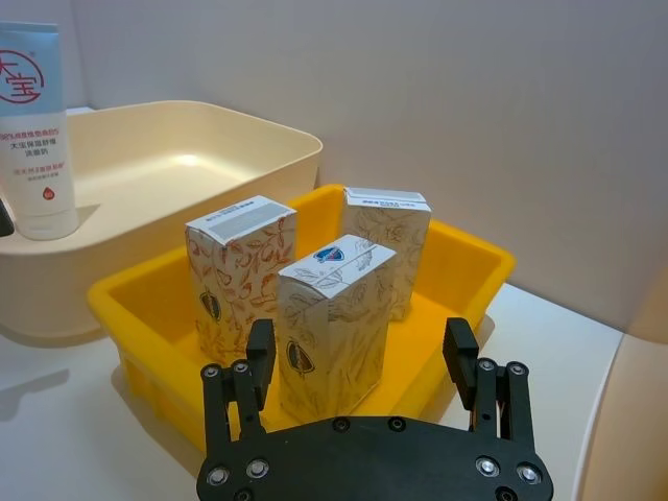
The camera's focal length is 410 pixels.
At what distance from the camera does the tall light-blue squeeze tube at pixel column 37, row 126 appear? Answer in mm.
331 millimeters
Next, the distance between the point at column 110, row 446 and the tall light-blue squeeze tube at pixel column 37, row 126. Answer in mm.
263 millimeters
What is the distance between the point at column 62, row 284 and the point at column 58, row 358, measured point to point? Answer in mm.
57 millimeters
